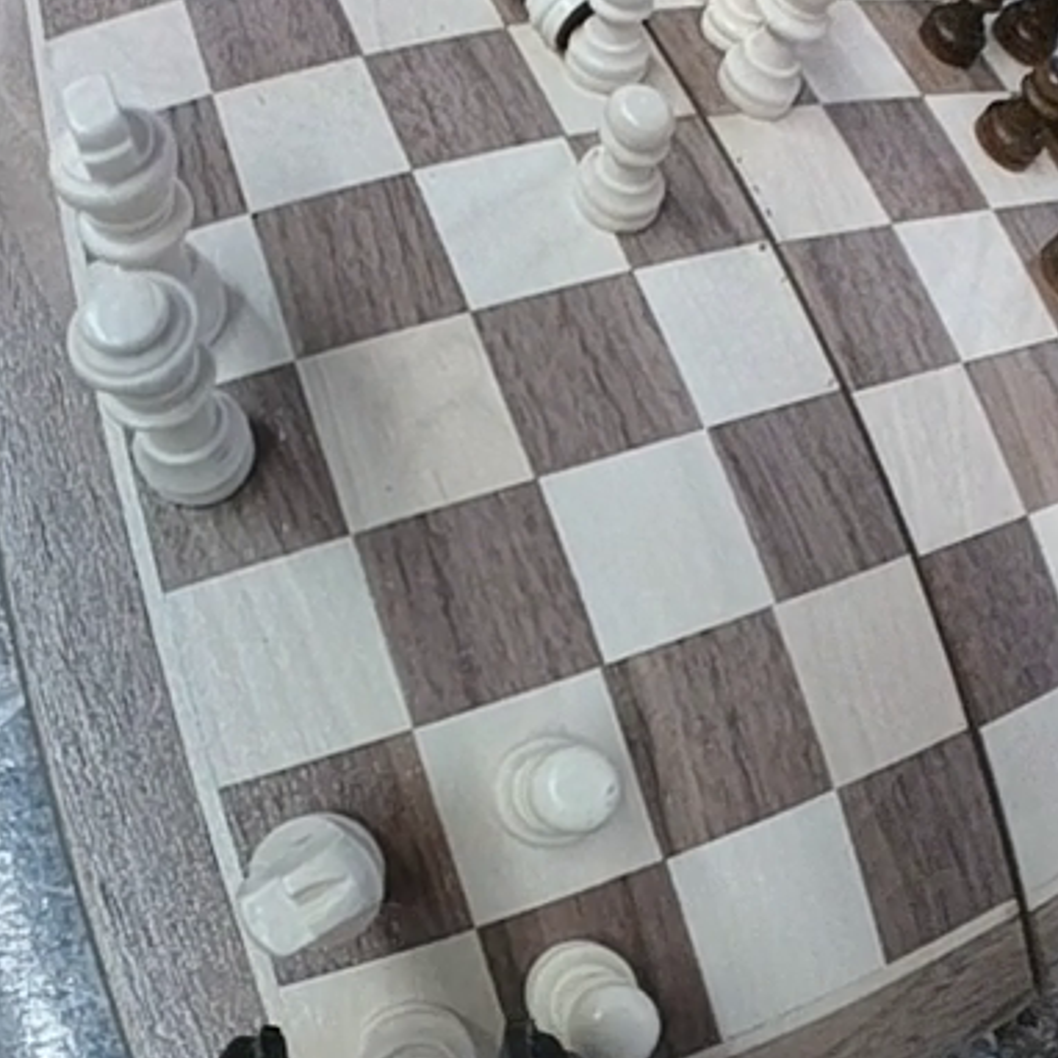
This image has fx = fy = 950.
Give your best guess for how wide the white pawn at (x=142, y=358) is. Give it in m. Return JSON. Answer: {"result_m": 0.014}
Please identify which of the white pawn at (x=142, y=358) and the chessboard is nearest the camera. Return JSON. Answer: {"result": "white pawn"}
